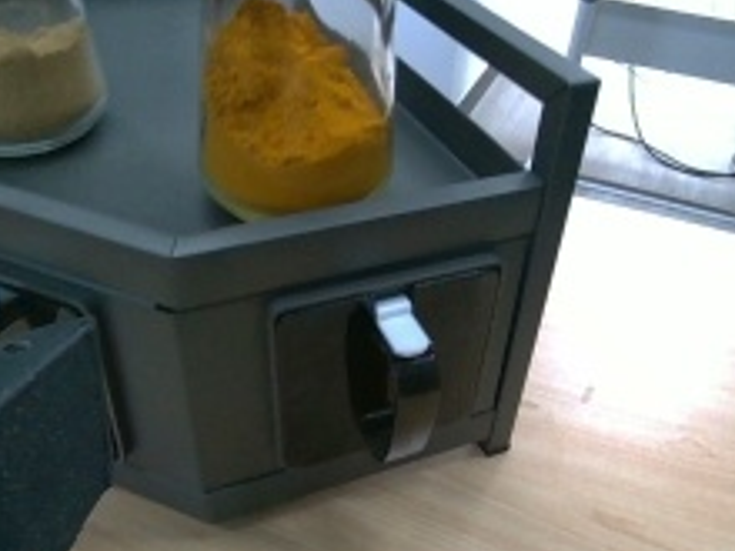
1. I'd like to know which is nearer the camera: the point at [606, 425] or the orange jar seen at [302, 58].
orange jar seen at [302, 58]
2. please estimate depth for the point at [716, 392]
Answer in millimeters. Number only.
351
3. Find out if the point at [469, 161] is farther than 210 mm from the camera
Answer yes or no.
yes
4. Report the depth value at the point at [278, 61]. Answer in millimeters. Number only.
203
5. Is it the point at [639, 111] or the point at [536, 298] that's closer to the camera?
point at [536, 298]
6. From where this photo was taken, how far away is the point at [118, 482] in millimeters? Number only.
275
